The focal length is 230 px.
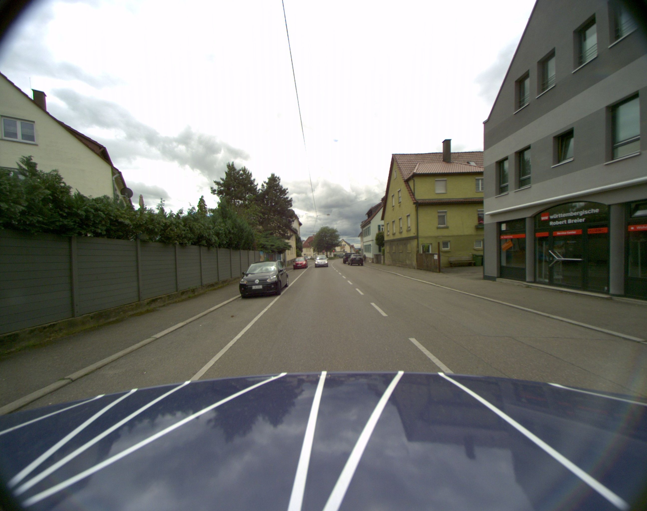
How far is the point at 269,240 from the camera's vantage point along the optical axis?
946 inches

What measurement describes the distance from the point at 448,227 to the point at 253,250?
16839 mm

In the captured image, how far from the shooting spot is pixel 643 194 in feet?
19.5

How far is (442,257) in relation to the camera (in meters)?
20.1

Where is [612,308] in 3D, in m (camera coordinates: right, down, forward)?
(8.01, 1.40, 6.33)

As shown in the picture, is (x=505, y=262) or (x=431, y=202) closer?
(x=505, y=262)

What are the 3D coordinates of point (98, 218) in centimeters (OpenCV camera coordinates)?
(-539, -94, 541)

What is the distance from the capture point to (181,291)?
8.90m

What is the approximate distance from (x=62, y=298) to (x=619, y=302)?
14.1 m

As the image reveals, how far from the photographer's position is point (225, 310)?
7.91m

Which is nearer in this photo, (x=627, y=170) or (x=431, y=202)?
(x=627, y=170)

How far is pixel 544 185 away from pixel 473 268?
11183 mm

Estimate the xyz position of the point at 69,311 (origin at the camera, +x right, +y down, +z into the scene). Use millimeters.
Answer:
(-5501, 1146, 4893)

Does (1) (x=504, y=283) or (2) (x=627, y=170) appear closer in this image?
(2) (x=627, y=170)

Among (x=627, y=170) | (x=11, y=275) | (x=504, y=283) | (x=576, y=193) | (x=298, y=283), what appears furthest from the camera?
(x=298, y=283)

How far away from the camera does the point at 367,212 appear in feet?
136

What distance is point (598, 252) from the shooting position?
34.4ft

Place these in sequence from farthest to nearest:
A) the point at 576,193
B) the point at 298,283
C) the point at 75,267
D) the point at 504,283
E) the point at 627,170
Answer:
the point at 298,283 → the point at 504,283 → the point at 576,193 → the point at 627,170 → the point at 75,267

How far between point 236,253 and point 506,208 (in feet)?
49.1

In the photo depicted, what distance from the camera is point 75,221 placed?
4.74 m

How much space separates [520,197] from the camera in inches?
376

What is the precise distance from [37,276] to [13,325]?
924 millimetres

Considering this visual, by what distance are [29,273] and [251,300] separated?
5856 mm
